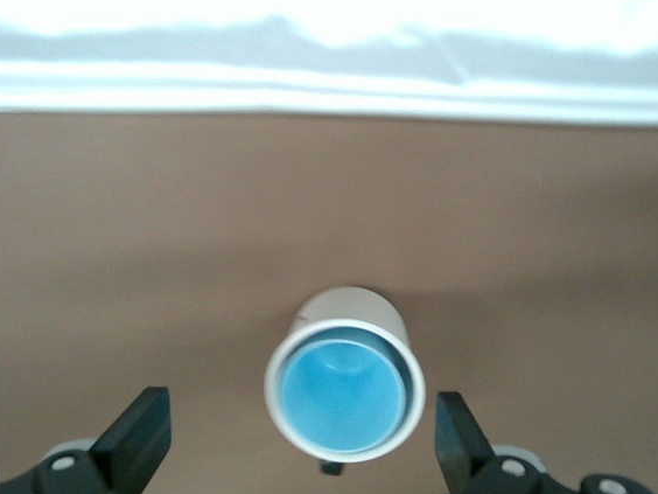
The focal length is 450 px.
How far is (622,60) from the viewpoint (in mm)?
279

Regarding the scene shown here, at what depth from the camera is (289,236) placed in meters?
0.329

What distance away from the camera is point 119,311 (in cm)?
35.4

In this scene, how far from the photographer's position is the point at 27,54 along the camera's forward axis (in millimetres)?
313

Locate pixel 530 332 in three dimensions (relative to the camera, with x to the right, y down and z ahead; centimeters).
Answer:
(14.6, 6.2, 32.5)

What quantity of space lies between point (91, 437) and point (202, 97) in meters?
0.294

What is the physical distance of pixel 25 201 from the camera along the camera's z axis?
342 mm

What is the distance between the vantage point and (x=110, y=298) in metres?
0.352

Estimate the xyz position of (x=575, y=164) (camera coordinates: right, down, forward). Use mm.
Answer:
(165, -56, 299)

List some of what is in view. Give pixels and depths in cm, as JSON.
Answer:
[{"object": "blue cup", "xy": [343, 397], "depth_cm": 29.5}, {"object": "mug", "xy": [348, 307], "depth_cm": 27.9}]

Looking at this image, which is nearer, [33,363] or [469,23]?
[469,23]

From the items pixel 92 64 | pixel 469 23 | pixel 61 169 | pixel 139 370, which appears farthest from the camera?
pixel 139 370

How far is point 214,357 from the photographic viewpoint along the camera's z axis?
0.355 m

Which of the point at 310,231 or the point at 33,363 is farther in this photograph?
the point at 33,363

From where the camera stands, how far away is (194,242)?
336 millimetres

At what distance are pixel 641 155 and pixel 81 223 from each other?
40.0cm

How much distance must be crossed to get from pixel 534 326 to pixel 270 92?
0.816 feet

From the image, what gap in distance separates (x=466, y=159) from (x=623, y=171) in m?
0.104
